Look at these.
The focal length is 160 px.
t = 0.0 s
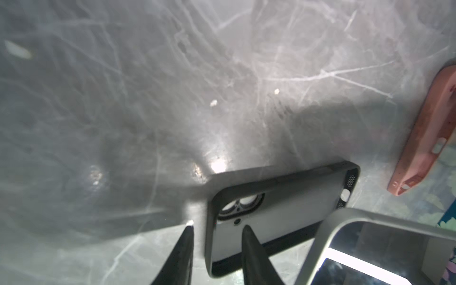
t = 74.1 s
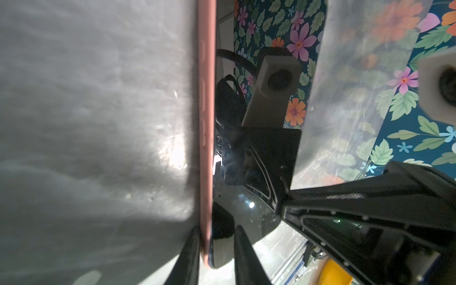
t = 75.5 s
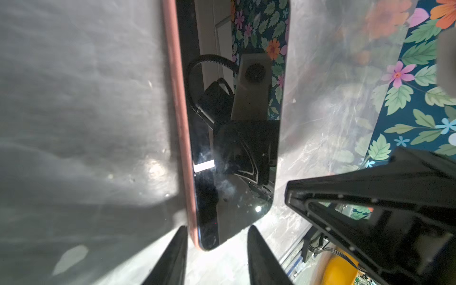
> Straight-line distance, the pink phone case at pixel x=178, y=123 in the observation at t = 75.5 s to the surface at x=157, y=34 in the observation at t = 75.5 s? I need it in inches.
1.5 inches
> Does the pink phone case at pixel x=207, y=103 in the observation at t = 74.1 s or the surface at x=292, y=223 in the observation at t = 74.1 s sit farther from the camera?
The surface at x=292, y=223 in the observation at t = 74.1 s
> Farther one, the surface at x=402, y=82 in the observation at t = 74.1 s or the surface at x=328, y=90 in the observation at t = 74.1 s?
The surface at x=402, y=82 in the observation at t = 74.1 s
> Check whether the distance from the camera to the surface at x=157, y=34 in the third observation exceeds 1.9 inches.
Yes
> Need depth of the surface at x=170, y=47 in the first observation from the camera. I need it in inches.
2.6 inches
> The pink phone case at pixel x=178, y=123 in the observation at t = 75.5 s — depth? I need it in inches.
3.2 inches
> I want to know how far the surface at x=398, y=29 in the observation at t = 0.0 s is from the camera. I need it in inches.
4.5 inches
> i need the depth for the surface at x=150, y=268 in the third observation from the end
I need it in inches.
4.2 inches
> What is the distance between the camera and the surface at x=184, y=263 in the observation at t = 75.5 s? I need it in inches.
3.3 inches
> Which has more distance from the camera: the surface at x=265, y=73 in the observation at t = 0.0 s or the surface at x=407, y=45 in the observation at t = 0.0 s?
The surface at x=407, y=45 in the observation at t = 0.0 s
